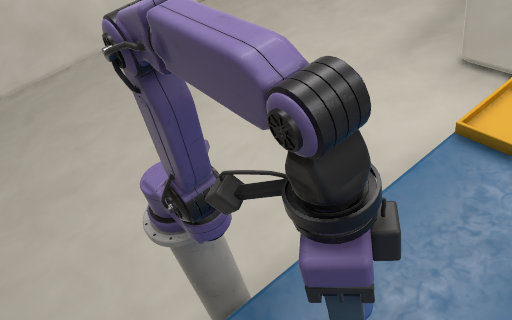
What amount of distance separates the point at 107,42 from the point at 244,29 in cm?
21.2

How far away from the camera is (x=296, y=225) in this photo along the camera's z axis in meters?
0.302

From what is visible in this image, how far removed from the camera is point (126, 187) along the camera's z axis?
2534 millimetres

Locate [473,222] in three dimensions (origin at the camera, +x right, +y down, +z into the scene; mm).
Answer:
(423, 122, 821)

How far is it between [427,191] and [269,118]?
0.752 metres

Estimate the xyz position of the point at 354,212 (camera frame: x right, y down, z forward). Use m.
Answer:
(0.065, 0.034, 0.277)

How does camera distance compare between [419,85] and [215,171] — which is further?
[419,85]

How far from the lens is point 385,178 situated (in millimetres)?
2121

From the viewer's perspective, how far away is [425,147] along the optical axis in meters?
2.220

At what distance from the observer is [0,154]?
10.398ft

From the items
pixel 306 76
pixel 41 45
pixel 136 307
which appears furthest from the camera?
pixel 41 45

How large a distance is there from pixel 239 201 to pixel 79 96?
3.645 m

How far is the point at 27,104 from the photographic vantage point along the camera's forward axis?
371.9 centimetres

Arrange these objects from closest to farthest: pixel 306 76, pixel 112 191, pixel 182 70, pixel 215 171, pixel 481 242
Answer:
1. pixel 306 76
2. pixel 182 70
3. pixel 215 171
4. pixel 481 242
5. pixel 112 191

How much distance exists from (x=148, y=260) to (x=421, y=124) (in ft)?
5.371

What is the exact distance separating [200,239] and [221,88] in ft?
1.433

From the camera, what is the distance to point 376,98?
2636mm

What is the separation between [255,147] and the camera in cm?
254.3

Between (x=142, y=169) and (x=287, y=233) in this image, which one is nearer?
(x=287, y=233)

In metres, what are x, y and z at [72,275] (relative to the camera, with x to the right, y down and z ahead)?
(-0.917, 0.577, 2.107)

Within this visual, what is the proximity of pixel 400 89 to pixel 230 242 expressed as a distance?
1465 mm

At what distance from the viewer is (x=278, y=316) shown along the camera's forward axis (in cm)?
76.6

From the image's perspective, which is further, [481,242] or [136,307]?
[136,307]
